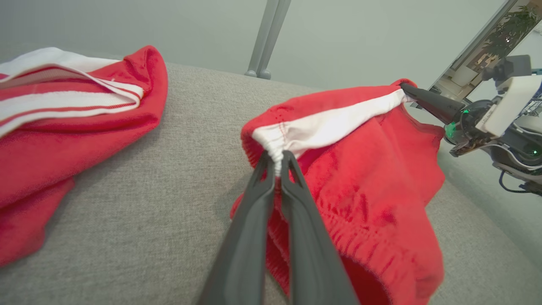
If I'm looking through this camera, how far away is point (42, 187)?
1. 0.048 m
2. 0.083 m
2.
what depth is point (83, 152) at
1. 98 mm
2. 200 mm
1.
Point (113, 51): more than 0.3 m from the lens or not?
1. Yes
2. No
1.
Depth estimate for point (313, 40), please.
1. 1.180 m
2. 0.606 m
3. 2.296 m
2.
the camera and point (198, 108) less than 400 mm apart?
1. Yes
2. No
1.
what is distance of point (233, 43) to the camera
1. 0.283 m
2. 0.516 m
2.
